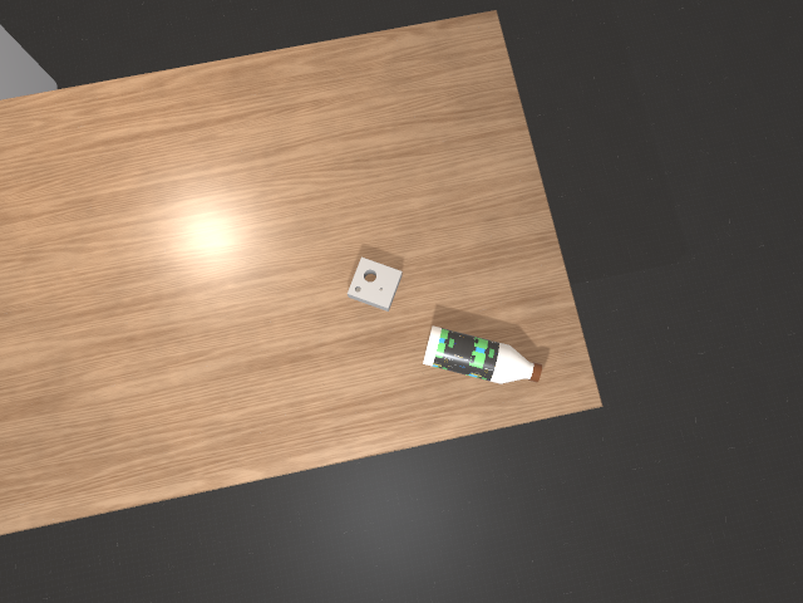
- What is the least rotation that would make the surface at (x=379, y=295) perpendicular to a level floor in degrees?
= 89
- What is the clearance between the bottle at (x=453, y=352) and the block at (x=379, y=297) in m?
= 0.076
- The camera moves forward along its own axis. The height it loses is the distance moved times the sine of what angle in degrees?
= 78
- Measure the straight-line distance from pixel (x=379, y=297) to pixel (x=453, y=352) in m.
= 0.151
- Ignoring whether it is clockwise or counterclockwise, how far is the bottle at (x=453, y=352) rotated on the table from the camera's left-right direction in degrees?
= 14
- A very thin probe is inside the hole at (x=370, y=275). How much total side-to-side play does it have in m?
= 0.021
